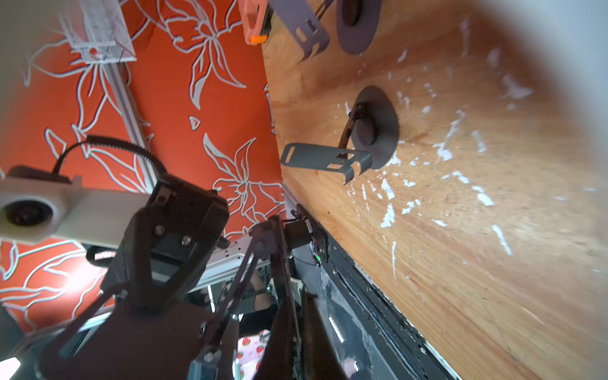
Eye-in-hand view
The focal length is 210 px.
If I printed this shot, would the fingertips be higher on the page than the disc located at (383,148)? No.
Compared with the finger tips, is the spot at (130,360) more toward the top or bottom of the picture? The spot at (130,360) is nearer the bottom of the picture than the finger tips.
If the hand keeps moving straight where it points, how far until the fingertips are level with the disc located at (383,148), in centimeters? Looks like 16.3 cm.
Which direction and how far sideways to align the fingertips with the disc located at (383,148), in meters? 0.092 m right, roughly.
